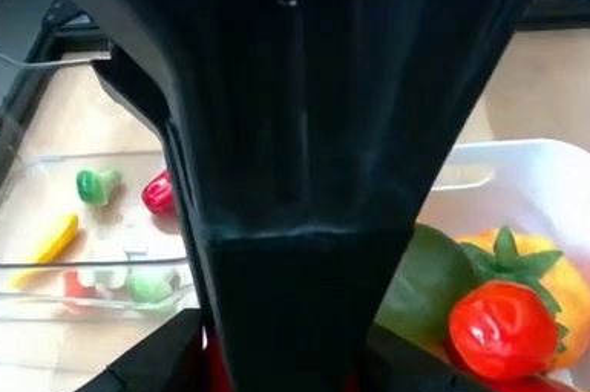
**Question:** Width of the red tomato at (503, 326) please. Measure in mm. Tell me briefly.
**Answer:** Around 32 millimetres, I'd say.

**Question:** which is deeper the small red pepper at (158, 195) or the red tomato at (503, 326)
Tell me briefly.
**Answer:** The small red pepper is deeper.

